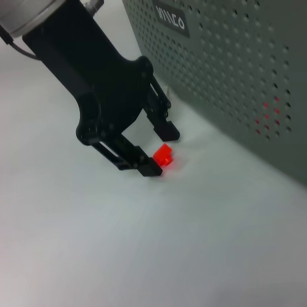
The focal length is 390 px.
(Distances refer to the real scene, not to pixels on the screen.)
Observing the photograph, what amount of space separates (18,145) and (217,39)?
0.260m

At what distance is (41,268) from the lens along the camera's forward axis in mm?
311

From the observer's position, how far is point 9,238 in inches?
13.48

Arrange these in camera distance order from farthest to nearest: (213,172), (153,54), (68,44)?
(153,54), (213,172), (68,44)

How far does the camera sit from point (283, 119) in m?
0.254

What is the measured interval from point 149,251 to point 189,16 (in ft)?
0.581

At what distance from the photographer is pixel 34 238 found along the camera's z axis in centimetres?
33.4

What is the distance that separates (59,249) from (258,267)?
0.518ft

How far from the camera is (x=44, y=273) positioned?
30.7 centimetres

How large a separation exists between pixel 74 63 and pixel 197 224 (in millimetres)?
148

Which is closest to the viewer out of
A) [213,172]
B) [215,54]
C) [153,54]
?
[215,54]

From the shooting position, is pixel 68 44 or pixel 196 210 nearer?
pixel 68 44

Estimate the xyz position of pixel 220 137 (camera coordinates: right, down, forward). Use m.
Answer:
(0.062, -0.014, 0.354)

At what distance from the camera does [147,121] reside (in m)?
0.400

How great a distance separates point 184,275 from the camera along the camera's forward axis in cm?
27.1

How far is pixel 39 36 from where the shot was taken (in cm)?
23.3

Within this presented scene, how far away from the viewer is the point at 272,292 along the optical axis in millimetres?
247

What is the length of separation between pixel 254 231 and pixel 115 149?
0.119 metres

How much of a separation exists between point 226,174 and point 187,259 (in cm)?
8.1

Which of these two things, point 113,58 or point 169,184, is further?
point 169,184

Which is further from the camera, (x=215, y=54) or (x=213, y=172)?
(x=213, y=172)

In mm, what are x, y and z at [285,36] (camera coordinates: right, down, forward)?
(71, -64, 208)

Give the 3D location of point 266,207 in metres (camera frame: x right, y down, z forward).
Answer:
(0.085, 0.041, 0.291)
